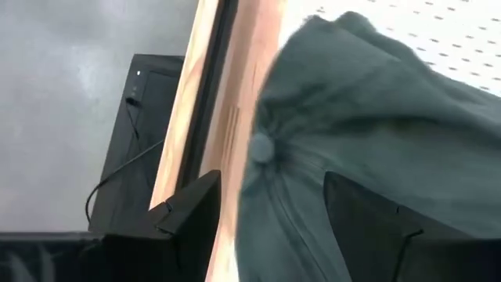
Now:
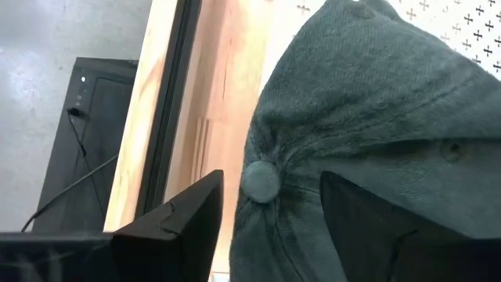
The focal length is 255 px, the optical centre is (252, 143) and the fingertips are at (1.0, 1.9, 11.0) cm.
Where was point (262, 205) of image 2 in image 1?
[262, 165]
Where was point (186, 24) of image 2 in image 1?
[223, 26]
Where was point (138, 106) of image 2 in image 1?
[182, 97]
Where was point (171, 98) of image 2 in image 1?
[209, 90]
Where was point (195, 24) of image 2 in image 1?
[231, 26]
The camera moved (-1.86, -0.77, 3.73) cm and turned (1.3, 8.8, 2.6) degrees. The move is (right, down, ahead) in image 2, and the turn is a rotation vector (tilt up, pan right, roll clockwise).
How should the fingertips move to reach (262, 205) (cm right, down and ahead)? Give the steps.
In image 1: (262, 165)
Lens distortion: small
Corrected for the turn = (262, 165) rotated by (-1.3, -8.8, -2.6) degrees = (224, 171)
Parallax in x = 224 - 262 = -38 px
Pixels from centre = 224 - 252 = -28 px
Depth = (focal length * move right - pixels from centre * move ahead) / parallax = (255 * (-1.86) - (-28) * 3.73) / (-38) = (-474.3 - (-104.44)) / (-38) = -369.86 / (-38) = 9.7 cm
Right of the camera = (x - centre x) * depth / focal length = (262 - 252) * 9.7 / 255 = 0.4 cm
Down from the camera = (y - centre y) * depth / focal length = (205 - 143) * 9.7 / 255 = 2.4 cm
Offset = (right, down, depth) - fingertips = (0.4, 2.4, 9.7) - (1.0, 1.9, 11.0) = (-0.6, 0.5, -1.3) cm
Between the fingers? yes
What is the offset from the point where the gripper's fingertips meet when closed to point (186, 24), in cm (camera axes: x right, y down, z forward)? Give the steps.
In image 1: (223, 26)
Lens distortion: small
Corrected for the turn = (223, 26) rotated by (-1.3, -8.8, -2.6) degrees = (177, 32)
Parallax in x = 177 - 186 = -9 px, too small to triangulate
Depth by eye: about 23.5 cm
Right of the camera = (x - centre x) * depth / focal length = (186 - 252) * 23.5 / 255 = -6.1 cm
Down from the camera = (y - centre y) * depth / focal length = (24 - 143) * 23.5 / 255 = -11.0 cm
Offset = (right, down, depth) - fingertips = (-6.1, -11.0, 23.5) - (1.0, 1.9, 11.0) = (-7.1, -12.9, 12.5) cm
Between the fingers? no
